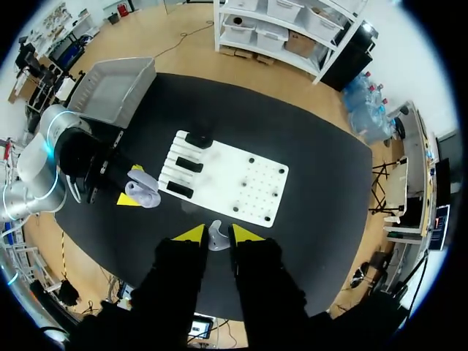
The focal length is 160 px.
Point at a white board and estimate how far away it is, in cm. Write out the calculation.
Position in the image: (239, 184)
Edge pixels: (212, 209), (234, 147)
Size in the image = √((234 − 212)² + (209 − 147)²) = 66 px
Actual size ≈ 15.6 cm
Depth = focal length × actual size / size in the image = 160 × 15.6 / 66 = 37.8 cm
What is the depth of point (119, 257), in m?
0.320
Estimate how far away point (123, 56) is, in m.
1.352
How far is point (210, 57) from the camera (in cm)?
132.6
